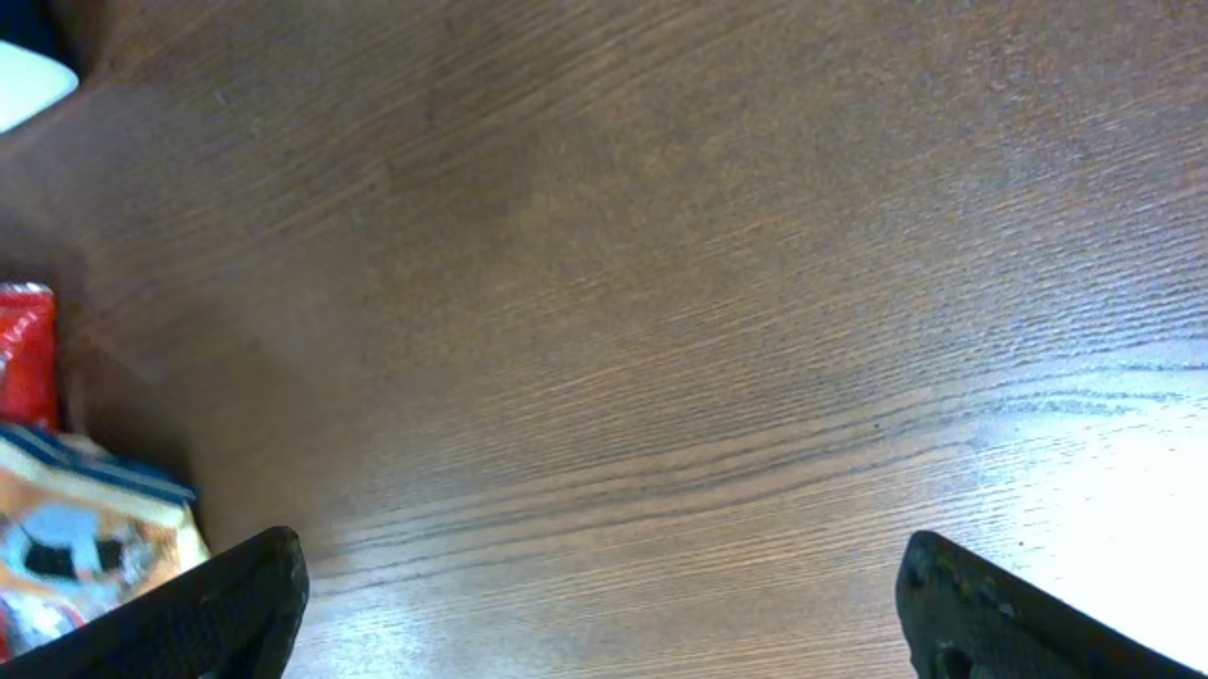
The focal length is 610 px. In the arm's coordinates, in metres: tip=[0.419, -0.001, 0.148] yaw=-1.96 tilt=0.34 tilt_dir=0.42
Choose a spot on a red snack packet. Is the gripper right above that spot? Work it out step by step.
Red snack packet: at (31, 304)
Where the gripper would land: (698, 353)
Gap right in the picture ≈ -0.348 m
Gap up in the picture ≈ 0.007 m
Picture right, in the arm's axes = (cos(yaw), sin(yaw)) = (cos(-1.96), sin(-1.96)) = (-0.379, -0.925)
Picture up, in the arm's axes = (-sin(yaw), cos(yaw)) = (0.925, -0.379)
Move = gap right × picture right + gap up × picture up = -0.348 × (-0.379, -0.925) + 0.007 × (0.925, -0.379) = (0.138, 0.319) m
Goal = tip + move = (0.419, -0.001) + (0.138, 0.319) = (0.557, 0.318) m
Distance to move = √(0.138² + 0.319²) = 0.348 m
Lined up (within 0.02 m)? 0.348 ≥ 0.02, so no
